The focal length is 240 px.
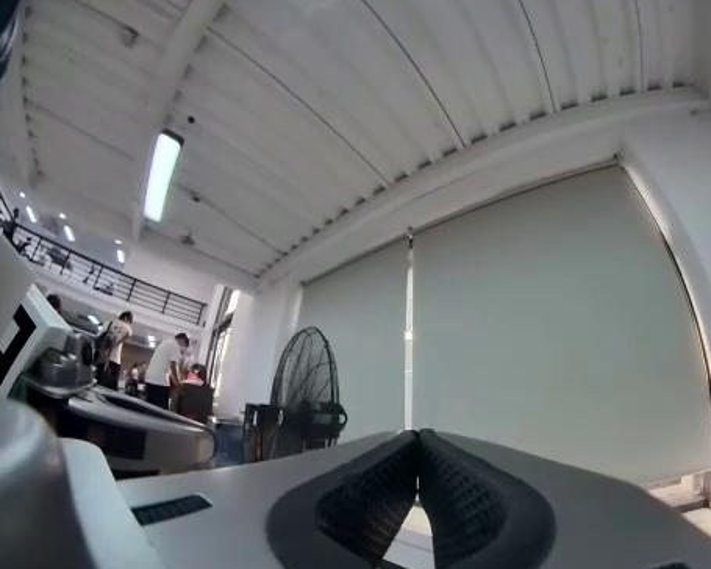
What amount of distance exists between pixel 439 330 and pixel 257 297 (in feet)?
12.043

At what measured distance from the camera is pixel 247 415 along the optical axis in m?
1.982

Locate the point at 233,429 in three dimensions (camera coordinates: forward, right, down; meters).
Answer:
(2.343, -1.448, 1.555)

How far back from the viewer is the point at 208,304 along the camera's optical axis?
29.492ft

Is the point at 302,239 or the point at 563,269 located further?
the point at 302,239

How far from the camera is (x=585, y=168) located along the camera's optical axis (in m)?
1.203

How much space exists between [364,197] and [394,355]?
1.680 meters

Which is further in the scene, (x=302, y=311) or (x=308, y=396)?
(x=302, y=311)

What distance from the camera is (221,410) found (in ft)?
13.742

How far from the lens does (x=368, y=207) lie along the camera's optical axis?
247.8 cm

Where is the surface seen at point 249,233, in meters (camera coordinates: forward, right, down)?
(3.311, -1.491, -0.713)

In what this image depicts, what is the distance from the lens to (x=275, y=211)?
288.1 cm

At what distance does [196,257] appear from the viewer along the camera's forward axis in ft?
12.309

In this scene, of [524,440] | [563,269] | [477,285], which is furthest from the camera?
[477,285]

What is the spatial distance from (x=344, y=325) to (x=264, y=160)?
5.989 feet

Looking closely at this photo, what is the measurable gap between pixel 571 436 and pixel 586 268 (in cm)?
102.6

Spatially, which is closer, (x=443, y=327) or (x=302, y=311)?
(x=443, y=327)

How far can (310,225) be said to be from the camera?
10.025 ft

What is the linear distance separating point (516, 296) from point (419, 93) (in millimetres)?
1646

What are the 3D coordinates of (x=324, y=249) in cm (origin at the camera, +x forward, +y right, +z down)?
(296.9, -38.8, -43.1)

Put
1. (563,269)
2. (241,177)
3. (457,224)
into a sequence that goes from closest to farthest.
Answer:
(563,269) → (457,224) → (241,177)

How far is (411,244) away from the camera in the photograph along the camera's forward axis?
7.286ft

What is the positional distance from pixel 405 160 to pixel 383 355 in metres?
1.767
